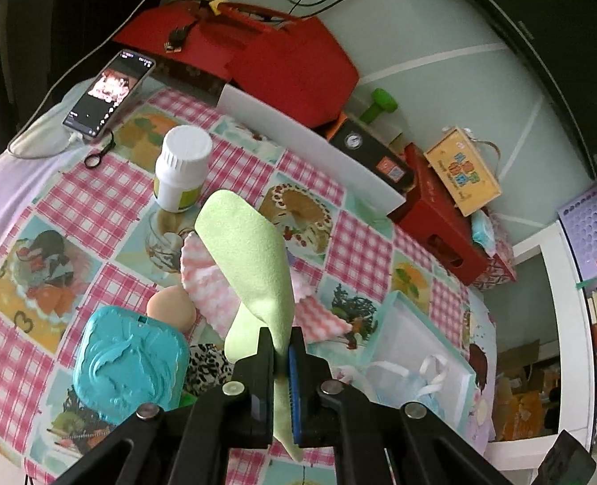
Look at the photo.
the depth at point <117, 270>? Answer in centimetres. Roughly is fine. 24 centimetres.
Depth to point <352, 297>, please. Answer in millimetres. 381 millimetres.
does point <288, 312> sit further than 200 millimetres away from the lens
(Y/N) N.
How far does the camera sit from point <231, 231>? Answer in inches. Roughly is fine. 4 inches.
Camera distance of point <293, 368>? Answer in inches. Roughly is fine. 3 inches.
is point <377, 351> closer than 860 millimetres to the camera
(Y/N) Y.
